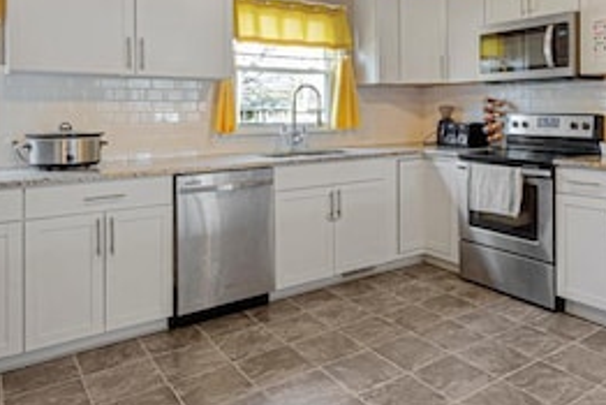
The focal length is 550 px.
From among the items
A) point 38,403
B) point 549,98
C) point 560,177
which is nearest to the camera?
point 38,403

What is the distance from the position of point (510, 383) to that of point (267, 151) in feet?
7.44

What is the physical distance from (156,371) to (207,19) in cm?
201

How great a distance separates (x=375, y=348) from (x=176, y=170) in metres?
1.43

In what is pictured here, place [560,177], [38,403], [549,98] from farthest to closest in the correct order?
[549,98] > [560,177] > [38,403]

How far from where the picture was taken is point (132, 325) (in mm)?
3219

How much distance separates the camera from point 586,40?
10.6 ft

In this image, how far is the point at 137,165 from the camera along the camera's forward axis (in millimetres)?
3431

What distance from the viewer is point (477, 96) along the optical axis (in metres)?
4.43

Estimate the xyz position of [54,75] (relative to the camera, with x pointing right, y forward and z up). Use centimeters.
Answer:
(-142, 331, 77)

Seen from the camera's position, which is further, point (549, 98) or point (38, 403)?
point (549, 98)

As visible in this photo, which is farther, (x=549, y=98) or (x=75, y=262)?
(x=549, y=98)

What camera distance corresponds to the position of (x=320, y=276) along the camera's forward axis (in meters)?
3.82

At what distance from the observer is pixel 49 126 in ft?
11.0

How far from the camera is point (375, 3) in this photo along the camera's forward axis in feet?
13.7

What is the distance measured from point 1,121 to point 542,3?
3402mm

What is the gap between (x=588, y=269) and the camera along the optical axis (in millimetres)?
3098

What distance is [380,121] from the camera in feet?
15.3

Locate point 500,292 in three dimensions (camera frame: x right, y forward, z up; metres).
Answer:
(1.31, 3.65, -0.56)

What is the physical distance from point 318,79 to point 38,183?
2251 mm

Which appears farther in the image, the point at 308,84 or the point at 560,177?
the point at 308,84

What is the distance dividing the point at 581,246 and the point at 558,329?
48 cm

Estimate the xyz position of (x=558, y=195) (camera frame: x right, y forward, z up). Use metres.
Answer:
(1.53, 3.19, 0.06)
